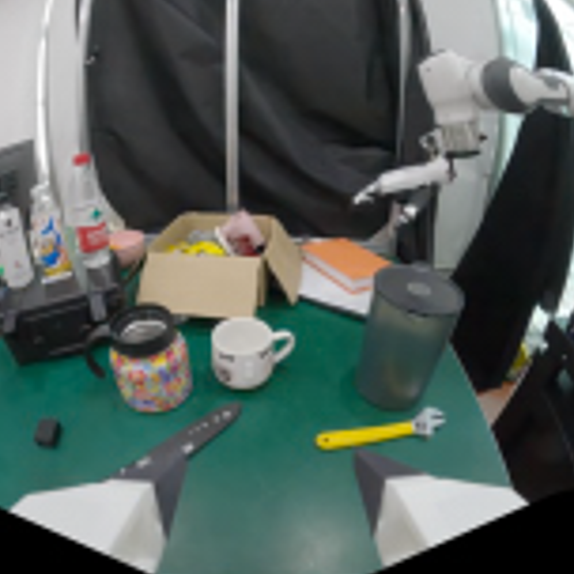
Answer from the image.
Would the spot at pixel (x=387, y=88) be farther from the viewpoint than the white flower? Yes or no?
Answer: This image doesn't seem to have a white flower in it.
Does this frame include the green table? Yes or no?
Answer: yes
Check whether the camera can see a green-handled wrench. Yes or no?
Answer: no
